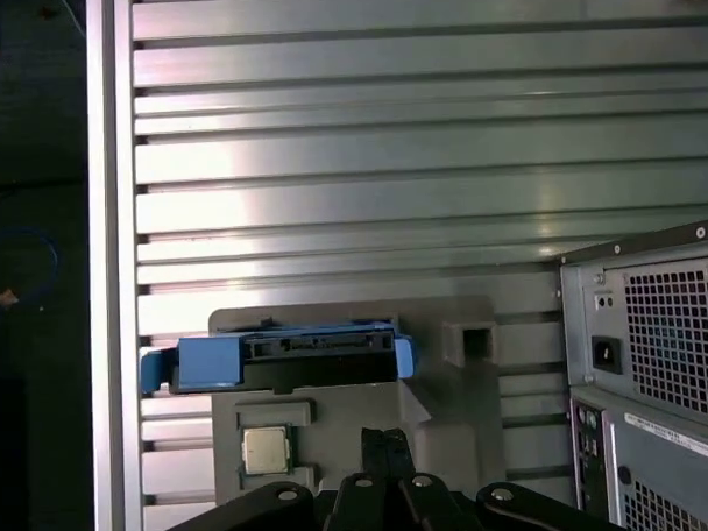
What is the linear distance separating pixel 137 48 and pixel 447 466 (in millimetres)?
386

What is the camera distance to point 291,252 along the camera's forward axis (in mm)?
359

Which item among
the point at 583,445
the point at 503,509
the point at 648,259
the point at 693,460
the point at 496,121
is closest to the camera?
the point at 503,509

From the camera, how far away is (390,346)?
0.665 ft

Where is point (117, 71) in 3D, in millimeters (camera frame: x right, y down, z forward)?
(-192, -157, 371)

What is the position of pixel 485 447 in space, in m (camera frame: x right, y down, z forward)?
(0.099, 0.137, 0.343)

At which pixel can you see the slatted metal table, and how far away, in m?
[391, 158], 0.366 m

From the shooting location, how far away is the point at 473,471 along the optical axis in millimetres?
206

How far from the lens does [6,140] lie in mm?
1181

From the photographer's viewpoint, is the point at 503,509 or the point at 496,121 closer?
the point at 503,509

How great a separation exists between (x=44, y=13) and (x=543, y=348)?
1.49m

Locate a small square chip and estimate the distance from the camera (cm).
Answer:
[266, 451], 32.7 cm

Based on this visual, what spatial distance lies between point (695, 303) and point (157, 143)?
1.245 feet

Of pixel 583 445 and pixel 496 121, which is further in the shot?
pixel 496 121

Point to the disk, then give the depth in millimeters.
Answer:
[288,359], 201 millimeters

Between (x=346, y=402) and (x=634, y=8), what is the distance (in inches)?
15.64

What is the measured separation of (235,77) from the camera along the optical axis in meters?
0.37

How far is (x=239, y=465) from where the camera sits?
1.089ft

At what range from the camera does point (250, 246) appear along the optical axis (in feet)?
1.18

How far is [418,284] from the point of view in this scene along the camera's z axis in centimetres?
35.8
